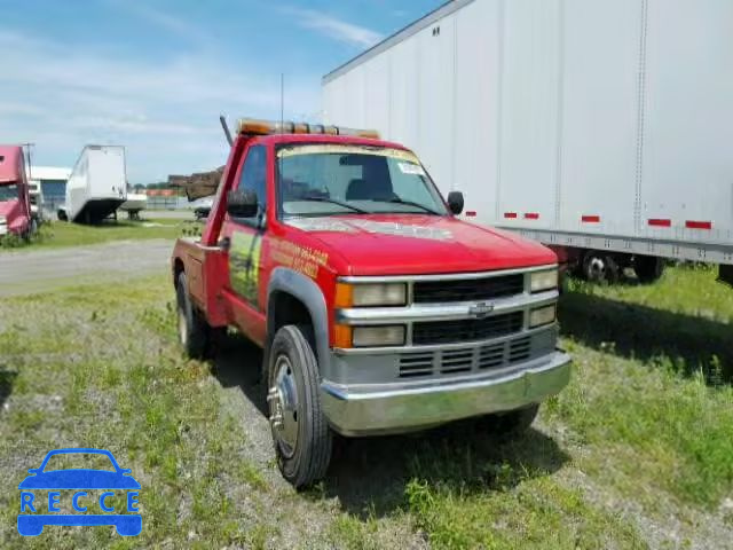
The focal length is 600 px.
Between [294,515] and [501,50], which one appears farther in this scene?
[501,50]

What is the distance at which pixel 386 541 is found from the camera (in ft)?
10.2

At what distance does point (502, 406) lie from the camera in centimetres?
332

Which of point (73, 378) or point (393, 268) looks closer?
point (393, 268)

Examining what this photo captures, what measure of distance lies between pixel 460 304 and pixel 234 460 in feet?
6.26

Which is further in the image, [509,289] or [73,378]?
[73,378]

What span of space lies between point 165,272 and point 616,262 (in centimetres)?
938

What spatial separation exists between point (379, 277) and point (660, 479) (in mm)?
2274

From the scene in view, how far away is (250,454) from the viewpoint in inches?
161

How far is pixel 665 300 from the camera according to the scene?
9148mm

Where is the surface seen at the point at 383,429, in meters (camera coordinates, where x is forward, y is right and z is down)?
(3.09, 0.09, 0.79)

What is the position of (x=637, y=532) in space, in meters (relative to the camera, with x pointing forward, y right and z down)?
(3.20, 1.44, 1.37)

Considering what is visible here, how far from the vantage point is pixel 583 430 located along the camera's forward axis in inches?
175

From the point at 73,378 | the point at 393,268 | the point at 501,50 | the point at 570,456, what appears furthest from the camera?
the point at 501,50

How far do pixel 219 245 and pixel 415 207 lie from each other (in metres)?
1.71

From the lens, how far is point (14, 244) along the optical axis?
63.2 ft

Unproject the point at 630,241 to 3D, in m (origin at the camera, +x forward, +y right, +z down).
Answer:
(5.59, 2.45, -0.31)

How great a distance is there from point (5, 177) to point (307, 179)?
19289mm

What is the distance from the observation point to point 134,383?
5.26 m

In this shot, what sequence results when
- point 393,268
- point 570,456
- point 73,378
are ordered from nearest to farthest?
point 393,268
point 570,456
point 73,378

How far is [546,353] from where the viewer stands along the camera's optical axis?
3730mm

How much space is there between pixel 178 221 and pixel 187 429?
34.3 m

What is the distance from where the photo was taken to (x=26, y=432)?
14.1 ft
